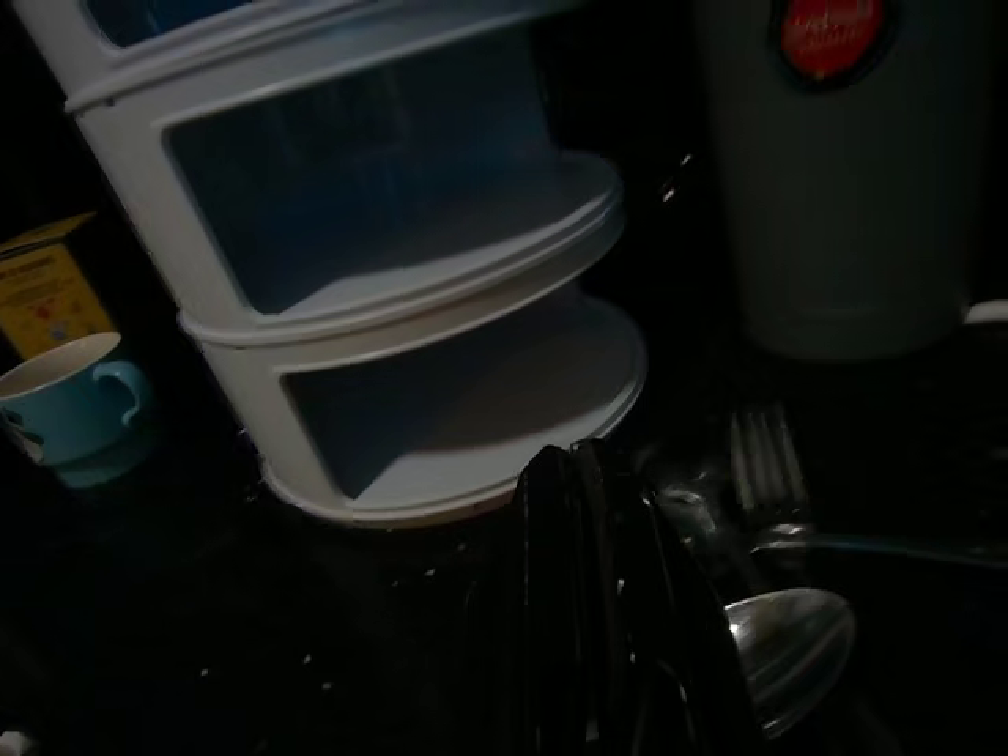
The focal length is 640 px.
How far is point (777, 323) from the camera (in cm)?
33.6
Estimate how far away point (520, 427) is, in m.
0.32
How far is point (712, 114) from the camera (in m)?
0.31
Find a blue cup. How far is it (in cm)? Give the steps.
Pixel: (79, 410)
Endpoints: (19, 445), (149, 380)
Span in pixels = sqrt((149 - 19)^2 + (445 - 380)^2) = 145 px
True span: about 8.8 cm
Distance = focal length * true span / span in pixels = 640 * 8.8 / 145 = 38.8 cm
